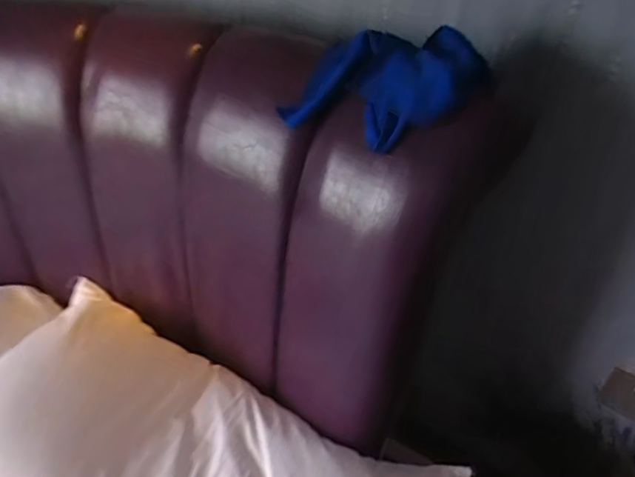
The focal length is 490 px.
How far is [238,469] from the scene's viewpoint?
0.668 m

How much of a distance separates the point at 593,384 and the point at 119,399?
79.2 centimetres

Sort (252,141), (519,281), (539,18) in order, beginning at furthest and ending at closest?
(519,281), (539,18), (252,141)

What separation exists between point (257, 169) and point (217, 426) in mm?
389

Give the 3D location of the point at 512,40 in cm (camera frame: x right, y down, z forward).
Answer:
(26.1, -26.5, 65.9)

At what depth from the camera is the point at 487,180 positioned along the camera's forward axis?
2.358 feet

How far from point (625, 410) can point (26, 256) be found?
1118 millimetres

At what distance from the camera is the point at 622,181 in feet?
2.252

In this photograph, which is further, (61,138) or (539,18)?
(61,138)

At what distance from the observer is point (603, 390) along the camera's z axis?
85.2 centimetres

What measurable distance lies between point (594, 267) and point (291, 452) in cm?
54.5

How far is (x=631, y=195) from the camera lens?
27.20 inches

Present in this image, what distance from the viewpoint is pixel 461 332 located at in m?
0.961

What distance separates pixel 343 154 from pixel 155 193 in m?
0.347

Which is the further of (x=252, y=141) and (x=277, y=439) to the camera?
(x=277, y=439)

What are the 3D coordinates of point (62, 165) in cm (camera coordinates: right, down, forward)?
(-41.8, -12.0, 80.8)

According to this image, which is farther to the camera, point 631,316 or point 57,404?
point 631,316

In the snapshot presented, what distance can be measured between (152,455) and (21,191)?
1.665ft

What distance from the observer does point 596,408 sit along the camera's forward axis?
0.883 meters

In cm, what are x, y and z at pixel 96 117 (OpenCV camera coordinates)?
(-32.1, -17.6, 71.5)

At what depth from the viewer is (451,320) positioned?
94.8cm

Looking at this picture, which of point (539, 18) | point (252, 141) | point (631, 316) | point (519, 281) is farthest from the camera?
point (519, 281)

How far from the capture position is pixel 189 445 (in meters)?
0.714
